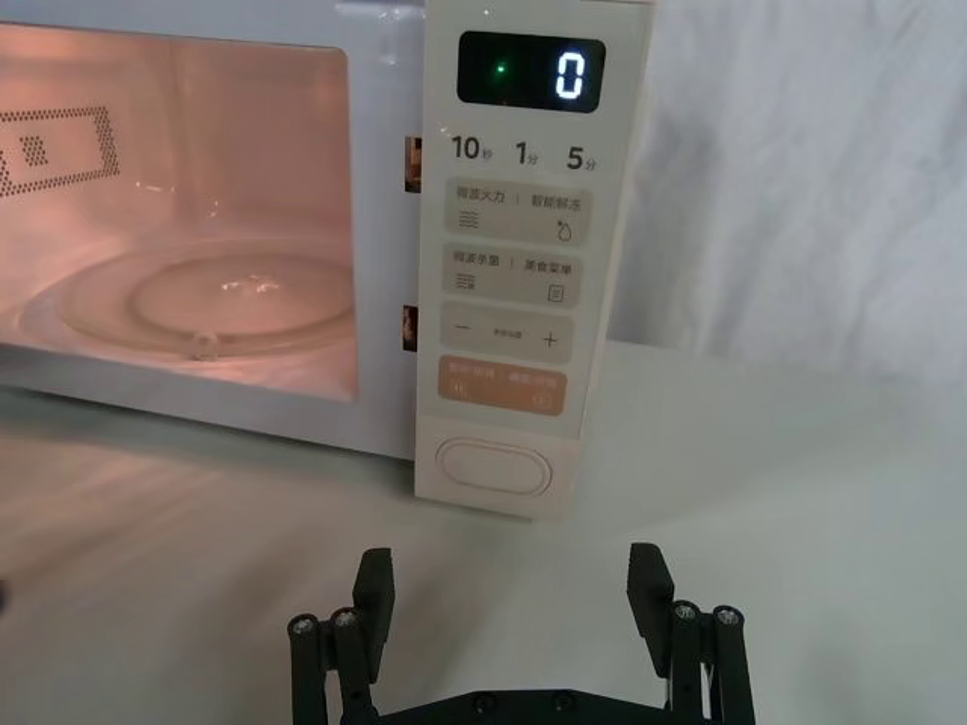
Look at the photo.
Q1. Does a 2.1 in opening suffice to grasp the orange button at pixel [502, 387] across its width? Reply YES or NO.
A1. YES

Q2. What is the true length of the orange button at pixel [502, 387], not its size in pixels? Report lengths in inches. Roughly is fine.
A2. 2 in

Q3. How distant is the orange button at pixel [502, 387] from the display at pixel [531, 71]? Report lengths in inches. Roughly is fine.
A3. 5 in

